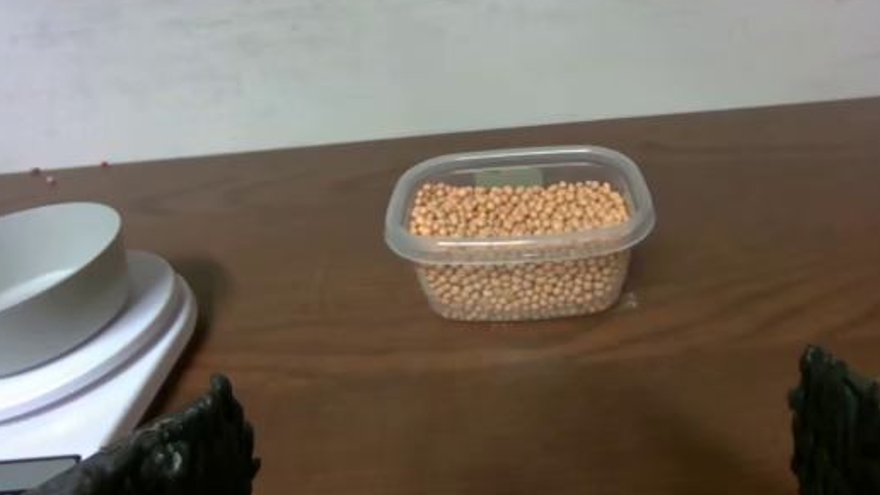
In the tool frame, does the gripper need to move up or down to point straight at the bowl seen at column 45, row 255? Down
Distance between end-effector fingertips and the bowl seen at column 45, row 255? ~15.5 inches
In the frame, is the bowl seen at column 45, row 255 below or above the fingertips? Above
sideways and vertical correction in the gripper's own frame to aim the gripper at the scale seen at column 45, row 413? Left by 9.4 inches, down by 5.4 inches
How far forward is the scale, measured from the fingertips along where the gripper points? ~5.7 inches
